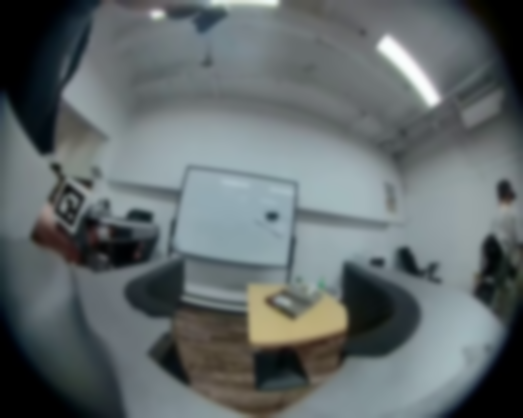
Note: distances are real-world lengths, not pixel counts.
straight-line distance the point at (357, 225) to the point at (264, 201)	1.7 meters
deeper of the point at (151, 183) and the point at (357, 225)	The point at (357, 225)
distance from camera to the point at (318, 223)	1.7 meters
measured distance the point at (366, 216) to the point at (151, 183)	3.1 meters
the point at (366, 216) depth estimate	1.6 meters
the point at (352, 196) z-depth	1.7 meters
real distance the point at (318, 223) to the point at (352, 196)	0.7 meters
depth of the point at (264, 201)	1.2 meters
